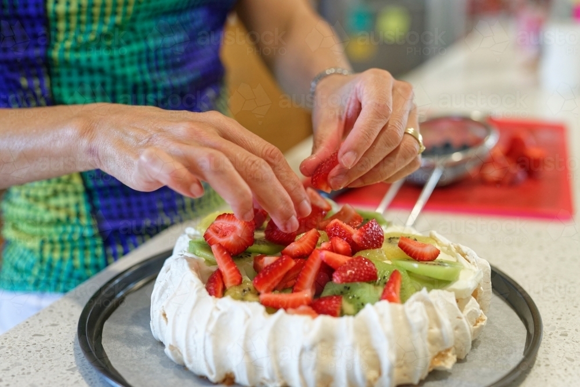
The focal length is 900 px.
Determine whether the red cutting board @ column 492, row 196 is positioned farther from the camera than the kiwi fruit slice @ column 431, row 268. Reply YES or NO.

YES.

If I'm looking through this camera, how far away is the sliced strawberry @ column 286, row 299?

~23 inches.

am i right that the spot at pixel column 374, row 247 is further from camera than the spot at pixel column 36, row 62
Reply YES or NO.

NO.

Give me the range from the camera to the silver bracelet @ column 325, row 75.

~31 inches.

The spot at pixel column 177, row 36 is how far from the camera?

~33 inches.

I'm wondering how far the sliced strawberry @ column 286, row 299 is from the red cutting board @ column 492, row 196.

~17 inches.

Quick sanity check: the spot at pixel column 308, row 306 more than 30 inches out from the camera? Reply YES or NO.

NO.

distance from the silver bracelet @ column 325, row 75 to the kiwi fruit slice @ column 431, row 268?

~10 inches.

